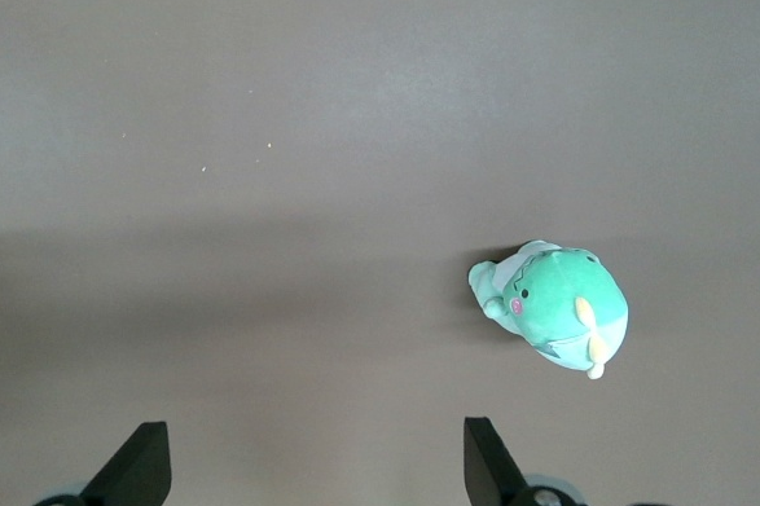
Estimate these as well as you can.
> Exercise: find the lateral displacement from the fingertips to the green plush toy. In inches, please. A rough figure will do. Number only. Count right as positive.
7
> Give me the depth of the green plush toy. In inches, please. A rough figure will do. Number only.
17
